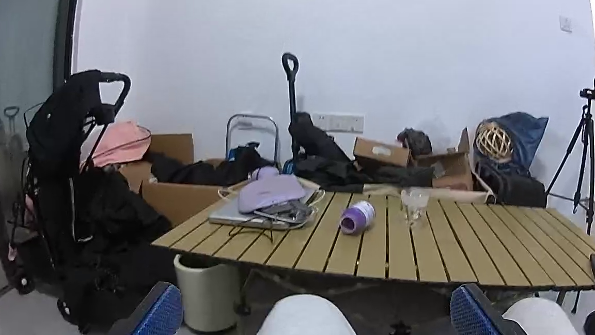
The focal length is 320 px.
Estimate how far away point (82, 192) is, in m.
0.981
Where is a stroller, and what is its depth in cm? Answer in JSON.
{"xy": [70, 183], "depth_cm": 95.6}
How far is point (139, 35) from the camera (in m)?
1.587
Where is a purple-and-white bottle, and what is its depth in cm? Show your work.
Pixel: (358, 217)
Edge pixels: (341, 231), (372, 206)
Size in the image = sqrt((372 - 341)**2 + (231 - 206)**2) = 40 px
True size ~ 10.4 cm
Distance = focal length * true size / size in the image = 320 * 10.4 / 40 = 83.2 cm
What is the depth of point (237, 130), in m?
1.696
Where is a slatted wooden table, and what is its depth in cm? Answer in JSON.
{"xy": [473, 245], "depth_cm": 70.1}
